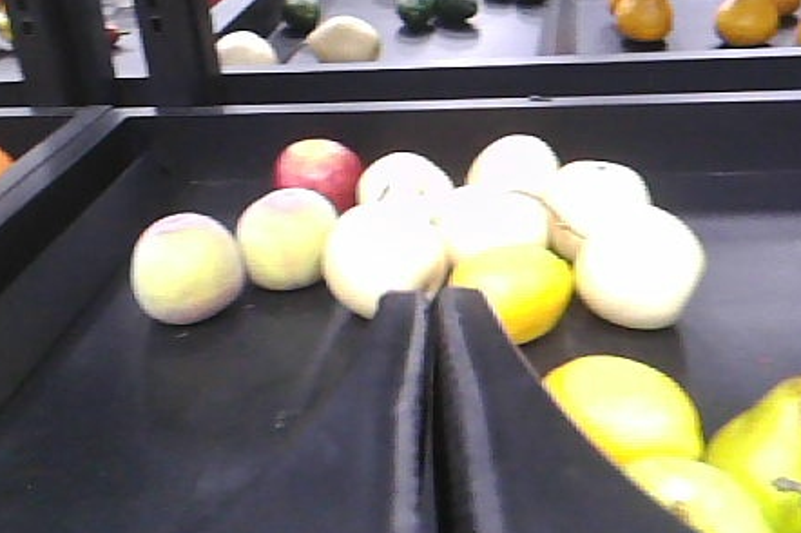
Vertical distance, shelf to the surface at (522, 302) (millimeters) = 38
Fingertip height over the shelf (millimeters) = 286
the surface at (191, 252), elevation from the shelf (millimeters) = 55
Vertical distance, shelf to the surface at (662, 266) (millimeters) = 54
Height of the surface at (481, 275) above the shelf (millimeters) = 52
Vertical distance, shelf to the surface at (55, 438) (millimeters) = 0
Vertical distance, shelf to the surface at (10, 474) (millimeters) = 0
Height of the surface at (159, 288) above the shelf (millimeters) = 36
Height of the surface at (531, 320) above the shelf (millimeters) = 25
